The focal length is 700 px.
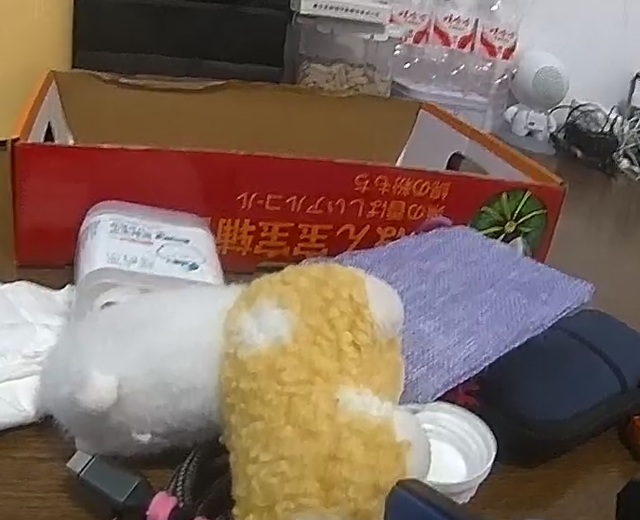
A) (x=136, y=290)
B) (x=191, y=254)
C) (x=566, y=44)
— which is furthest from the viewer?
(x=566, y=44)

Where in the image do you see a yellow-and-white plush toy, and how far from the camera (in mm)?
[262,382], 189 mm

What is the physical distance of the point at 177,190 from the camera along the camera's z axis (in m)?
0.353

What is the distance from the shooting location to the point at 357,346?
0.656 ft

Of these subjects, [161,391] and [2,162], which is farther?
[2,162]

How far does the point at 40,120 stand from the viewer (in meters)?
0.405

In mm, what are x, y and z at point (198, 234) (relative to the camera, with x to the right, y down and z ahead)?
(-56, -12, 316)

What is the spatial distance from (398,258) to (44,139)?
24.7 cm

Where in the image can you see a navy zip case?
[580,382]

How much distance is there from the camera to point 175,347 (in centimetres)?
20.5

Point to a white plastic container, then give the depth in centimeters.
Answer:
[150,250], 28.6 centimeters

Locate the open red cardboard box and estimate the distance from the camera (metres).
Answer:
(282, 214), 0.375 metres

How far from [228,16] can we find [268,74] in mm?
76

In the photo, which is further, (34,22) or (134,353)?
(34,22)

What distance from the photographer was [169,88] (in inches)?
21.52

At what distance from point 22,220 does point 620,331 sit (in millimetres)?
316

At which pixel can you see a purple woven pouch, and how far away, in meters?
[457,308], 0.267 meters

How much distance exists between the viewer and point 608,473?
0.910 ft

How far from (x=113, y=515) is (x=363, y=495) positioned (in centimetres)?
8.2

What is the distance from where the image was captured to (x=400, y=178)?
383 mm

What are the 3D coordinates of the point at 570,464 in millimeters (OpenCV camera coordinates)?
(112, 84, 279)

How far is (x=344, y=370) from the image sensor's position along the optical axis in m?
0.192
